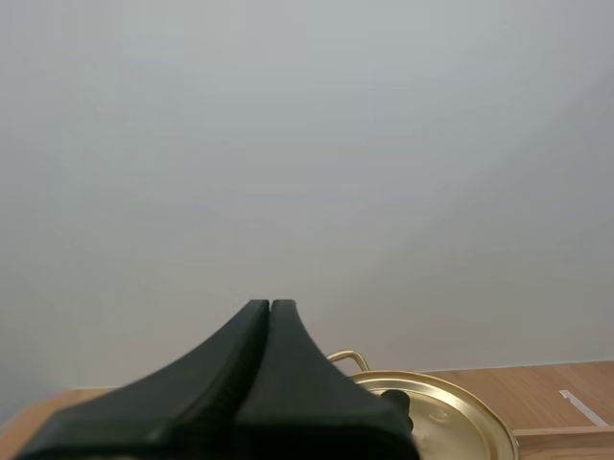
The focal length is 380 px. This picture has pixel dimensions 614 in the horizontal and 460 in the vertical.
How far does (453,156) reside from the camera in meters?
0.464

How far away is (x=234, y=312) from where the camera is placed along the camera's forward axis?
1.604ft

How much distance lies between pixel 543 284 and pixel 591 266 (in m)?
0.068

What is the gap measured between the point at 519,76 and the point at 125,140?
486 millimetres

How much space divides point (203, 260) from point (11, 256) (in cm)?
24.4

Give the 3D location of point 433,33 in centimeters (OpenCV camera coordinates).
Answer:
(14.2, -23.3, 44.0)

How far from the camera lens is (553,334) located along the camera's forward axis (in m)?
0.504

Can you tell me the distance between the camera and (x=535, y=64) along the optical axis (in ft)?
1.473

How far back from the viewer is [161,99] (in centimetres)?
44.2

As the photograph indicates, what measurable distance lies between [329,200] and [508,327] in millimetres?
298

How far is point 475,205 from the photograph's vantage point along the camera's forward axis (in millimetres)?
475

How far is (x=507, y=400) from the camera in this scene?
426mm

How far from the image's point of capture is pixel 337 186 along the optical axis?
0.466 m

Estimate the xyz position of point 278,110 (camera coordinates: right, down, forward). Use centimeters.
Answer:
(-4.2, -14.3, 44.9)

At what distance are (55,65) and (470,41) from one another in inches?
19.31

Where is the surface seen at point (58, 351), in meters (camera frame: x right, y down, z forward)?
(-0.341, 0.163, 0.492)

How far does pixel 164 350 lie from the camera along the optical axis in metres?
0.495

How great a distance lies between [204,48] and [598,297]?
599 mm
